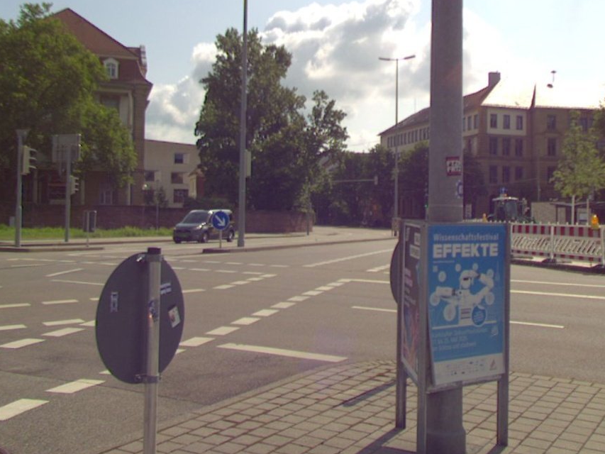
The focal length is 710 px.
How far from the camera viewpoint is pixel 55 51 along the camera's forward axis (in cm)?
5873

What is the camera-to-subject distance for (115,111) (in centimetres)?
7628

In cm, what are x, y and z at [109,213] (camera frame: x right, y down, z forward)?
(-1709, -116, 6361)

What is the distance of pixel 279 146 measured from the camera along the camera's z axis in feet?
245

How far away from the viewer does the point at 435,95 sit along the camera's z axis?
386 cm

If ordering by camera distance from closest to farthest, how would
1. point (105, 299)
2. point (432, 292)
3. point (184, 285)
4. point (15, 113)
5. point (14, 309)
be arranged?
point (14, 309) → point (105, 299) → point (432, 292) → point (184, 285) → point (15, 113)

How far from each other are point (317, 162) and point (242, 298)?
66098 millimetres

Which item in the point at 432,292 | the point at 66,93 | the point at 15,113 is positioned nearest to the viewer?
the point at 432,292

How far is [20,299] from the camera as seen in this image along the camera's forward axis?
456 inches

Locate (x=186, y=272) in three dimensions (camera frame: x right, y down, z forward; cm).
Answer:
(-259, 98, 1603)

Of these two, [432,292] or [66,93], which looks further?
[66,93]

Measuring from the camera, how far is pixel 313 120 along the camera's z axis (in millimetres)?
78554

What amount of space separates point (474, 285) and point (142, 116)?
223 ft

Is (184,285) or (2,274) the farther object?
(2,274)

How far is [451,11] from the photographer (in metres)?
3.79

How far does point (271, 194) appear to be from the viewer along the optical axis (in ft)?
243

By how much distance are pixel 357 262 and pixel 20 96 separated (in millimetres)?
43933

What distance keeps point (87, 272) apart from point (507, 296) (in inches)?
374

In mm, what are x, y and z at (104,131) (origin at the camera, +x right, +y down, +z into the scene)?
(-17144, -8070, 61730)

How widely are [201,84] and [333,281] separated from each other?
68.1m

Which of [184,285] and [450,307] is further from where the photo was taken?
[184,285]

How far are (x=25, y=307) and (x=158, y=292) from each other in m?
2.29

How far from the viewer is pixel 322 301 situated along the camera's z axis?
11.2 meters
